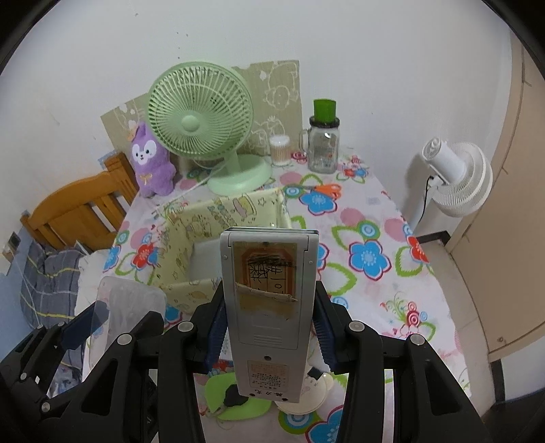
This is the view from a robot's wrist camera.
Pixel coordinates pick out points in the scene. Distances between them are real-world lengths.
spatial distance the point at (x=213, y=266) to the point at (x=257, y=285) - 28.4 cm
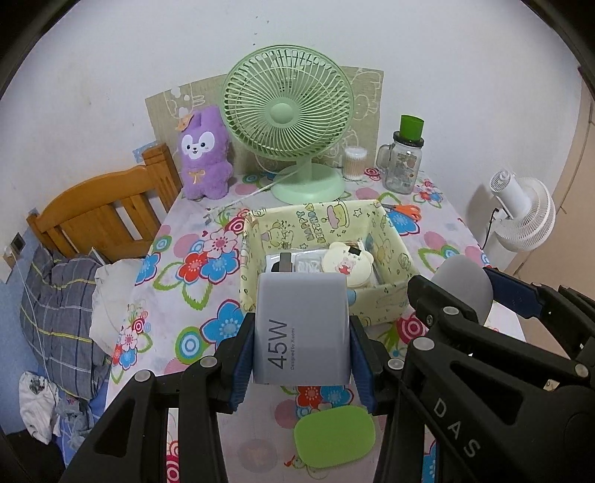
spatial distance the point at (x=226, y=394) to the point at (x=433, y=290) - 10.0 cm
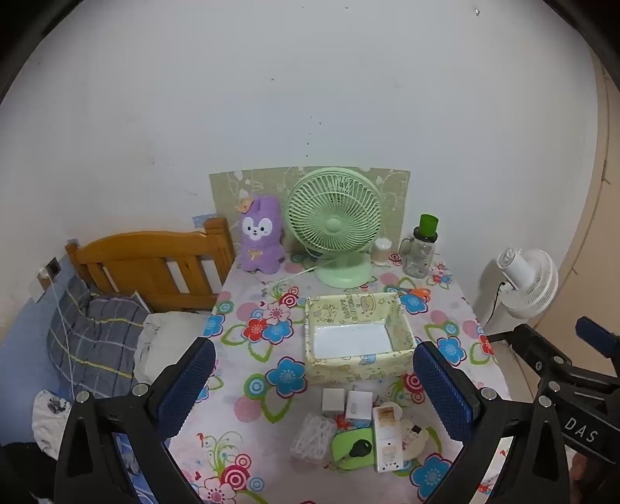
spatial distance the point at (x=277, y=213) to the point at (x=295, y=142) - 21.0 cm
